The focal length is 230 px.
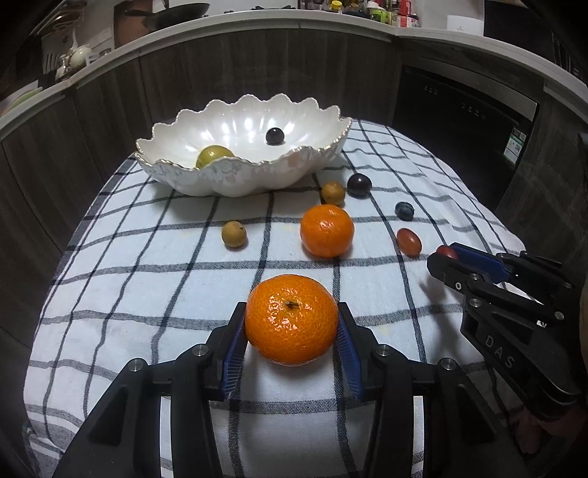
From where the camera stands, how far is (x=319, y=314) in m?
0.094

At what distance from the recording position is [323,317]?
94mm

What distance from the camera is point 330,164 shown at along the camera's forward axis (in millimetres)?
293

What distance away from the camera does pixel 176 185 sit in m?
0.190

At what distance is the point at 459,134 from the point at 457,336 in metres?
0.620

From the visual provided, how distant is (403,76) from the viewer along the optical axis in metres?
0.590

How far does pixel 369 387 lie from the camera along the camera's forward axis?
6.1cm

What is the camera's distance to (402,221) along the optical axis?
0.215 metres

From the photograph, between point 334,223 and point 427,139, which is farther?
point 427,139

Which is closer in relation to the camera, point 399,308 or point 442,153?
point 399,308

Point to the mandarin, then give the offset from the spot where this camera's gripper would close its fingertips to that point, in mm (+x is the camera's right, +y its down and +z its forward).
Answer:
[291,319], offset (1, -6, -41)

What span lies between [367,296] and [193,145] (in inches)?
13.11

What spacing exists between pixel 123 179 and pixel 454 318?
1.516 feet

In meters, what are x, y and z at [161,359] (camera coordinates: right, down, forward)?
(-0.089, 0.075, 0.124)

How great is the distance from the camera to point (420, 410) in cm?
9.9

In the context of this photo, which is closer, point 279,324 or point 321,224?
point 279,324

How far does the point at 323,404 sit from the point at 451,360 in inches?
3.16

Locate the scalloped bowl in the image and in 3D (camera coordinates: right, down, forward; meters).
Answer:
(184, 177), at (-0.095, -0.065, 0.177)

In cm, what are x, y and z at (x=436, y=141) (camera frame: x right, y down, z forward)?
(47.4, -35.6, 56.0)
